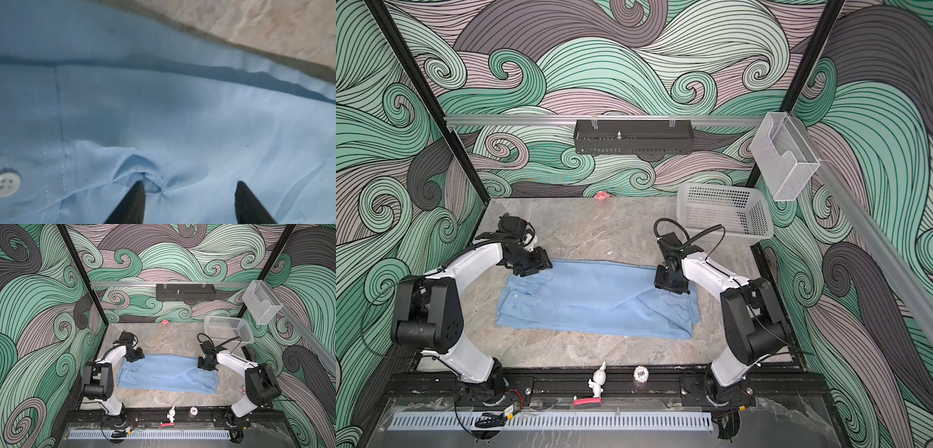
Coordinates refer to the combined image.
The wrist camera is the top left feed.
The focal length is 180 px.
How far left or right should I steer the arm to line up with the white button at pixel <5, 185> in mm? Use signs: + is right.
Answer: -113
How far to go forward till I'm level with the white button at pixel <5, 185> in mm?
Answer: 12
